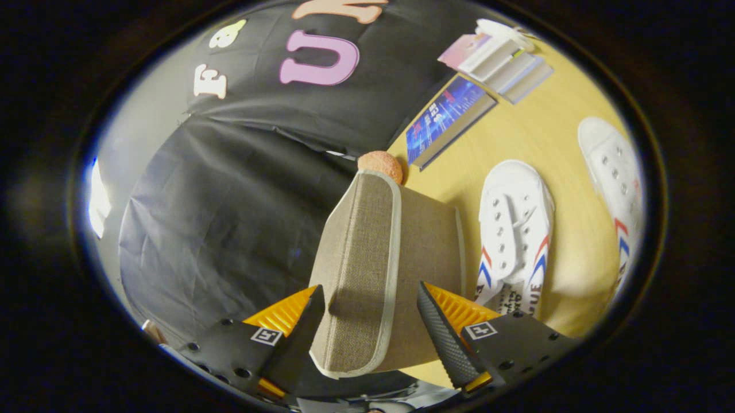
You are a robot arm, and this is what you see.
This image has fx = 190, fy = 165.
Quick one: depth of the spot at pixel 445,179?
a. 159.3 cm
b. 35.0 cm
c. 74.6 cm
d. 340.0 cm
b
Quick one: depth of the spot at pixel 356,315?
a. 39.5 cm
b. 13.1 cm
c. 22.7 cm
b
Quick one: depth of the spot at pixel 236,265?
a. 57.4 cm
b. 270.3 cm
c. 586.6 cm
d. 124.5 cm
a
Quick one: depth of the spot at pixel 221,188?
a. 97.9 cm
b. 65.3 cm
b
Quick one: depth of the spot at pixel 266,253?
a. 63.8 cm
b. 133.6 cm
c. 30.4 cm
a
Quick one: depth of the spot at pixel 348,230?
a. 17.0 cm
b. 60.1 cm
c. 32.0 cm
a
